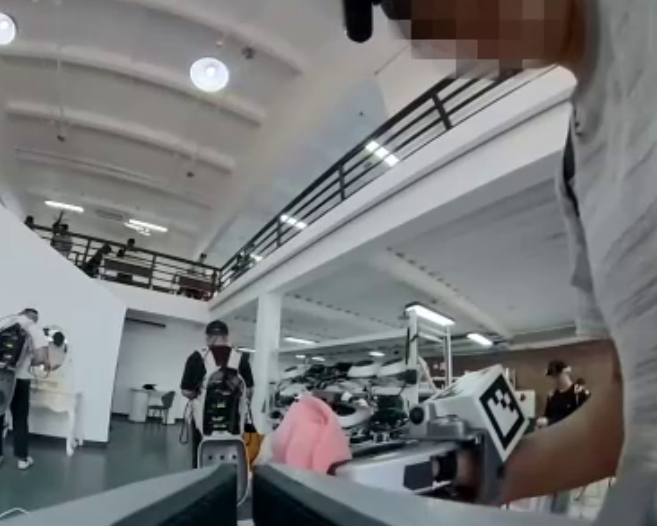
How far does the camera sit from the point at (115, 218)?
The camera is 5.22 meters from the point at (115, 218).

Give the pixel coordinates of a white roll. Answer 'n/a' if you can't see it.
n/a

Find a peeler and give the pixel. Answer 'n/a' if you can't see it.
n/a

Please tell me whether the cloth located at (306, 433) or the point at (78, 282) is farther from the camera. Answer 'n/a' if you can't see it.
The point at (78, 282) lies farther out.

